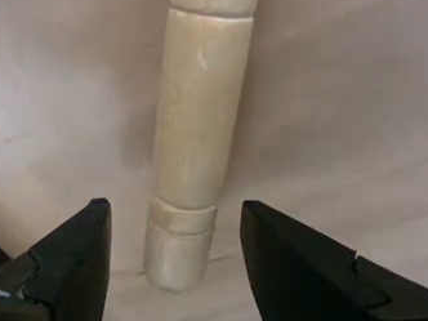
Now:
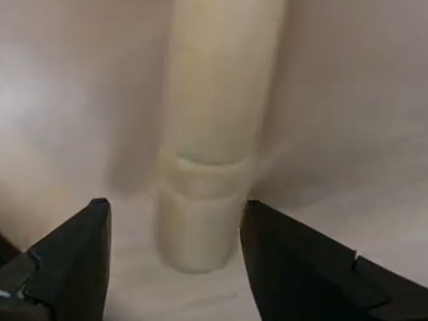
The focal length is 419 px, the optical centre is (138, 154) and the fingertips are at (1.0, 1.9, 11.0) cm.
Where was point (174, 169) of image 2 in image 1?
[162, 208]
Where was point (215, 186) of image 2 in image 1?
[196, 221]
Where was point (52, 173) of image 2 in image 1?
[54, 204]
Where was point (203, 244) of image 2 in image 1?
[183, 268]
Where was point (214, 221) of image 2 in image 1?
[191, 251]
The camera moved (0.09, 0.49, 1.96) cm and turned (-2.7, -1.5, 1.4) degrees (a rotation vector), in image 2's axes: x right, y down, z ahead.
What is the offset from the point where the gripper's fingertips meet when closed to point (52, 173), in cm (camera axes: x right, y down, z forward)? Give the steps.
Same point in image 1: (54, 204)
Lens distortion: small
Without the rotation = (54, 204) rotated by (2.7, 1.5, -1.4) degrees = (67, 186)
Disparity in x = 67 - 52 = 15 px
Pixels from centre = 67 - 138 = -71 px
Depth = (focal length * move right - pixels from centre * move ahead) / disparity = (419 * 0.09 - (-71) * 1.96) / 15 = (37.71 - (-139.16)) / 15 = 176.87 / 15 = 11.8 cm
Right of the camera = (x - centre x) * depth / focal length = (52 - 138) * 11.8 / 419 = -2.4 cm
Down from the camera = (y - centre y) * depth / focal length = (173 - 154) * 11.8 / 419 = 0.5 cm
From the fingertips = (right, down, depth) - fingertips = (-2.4, 0.5, 11.8) - (1.0, 1.9, 11.0) = (-3.4, -1.4, 0.8) cm
Is that point where the fingertips would close? maybe
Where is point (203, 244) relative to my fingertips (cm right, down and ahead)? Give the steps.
Same point in image 1: (183, 268)
Lens distortion: small
Without the rotation = (183, 268) rotated by (2.7, 1.5, -1.4) degrees = (196, 246)
Disparity in x = 196 - 203 = -7 px, too small to triangulate
Depth: about 11.4 cm
Right of the camera = (x - centre x) * depth / focal length = (203 - 138) * 11.4 / 419 = 1.8 cm
Down from the camera = (y - centre y) * depth / focal length = (244 - 154) * 11.4 / 419 = 2.4 cm
From the fingertips = (right, down, depth) - fingertips = (1.8, 2.4, 11.4) - (1.0, 1.9, 11.0) = (0.8, 0.5, 0.4) cm
Is that point where the fingertips would close? yes
